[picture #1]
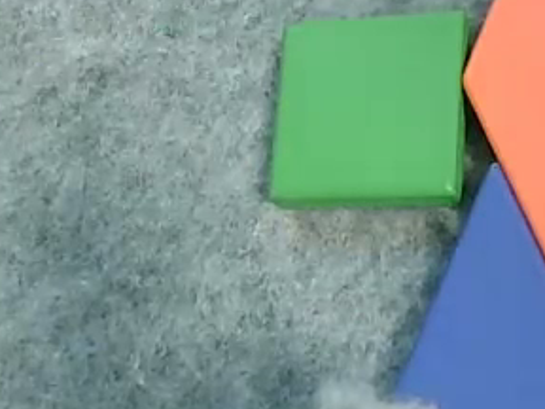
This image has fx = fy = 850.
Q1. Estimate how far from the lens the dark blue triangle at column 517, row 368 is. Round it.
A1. 14 centimetres

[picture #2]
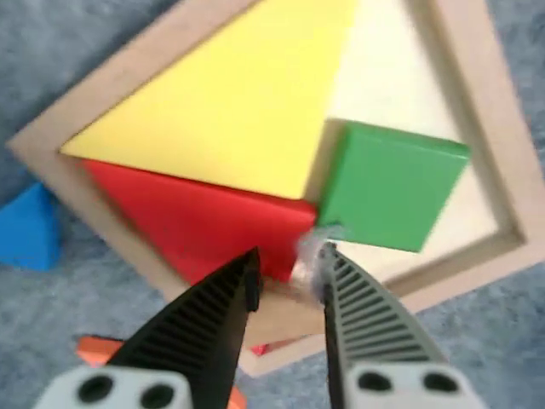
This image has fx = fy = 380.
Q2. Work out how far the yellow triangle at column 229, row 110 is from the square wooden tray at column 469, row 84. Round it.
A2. 6 centimetres

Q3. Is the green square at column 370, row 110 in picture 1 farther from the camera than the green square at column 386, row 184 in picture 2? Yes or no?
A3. yes

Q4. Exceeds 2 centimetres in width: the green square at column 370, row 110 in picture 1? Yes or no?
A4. yes

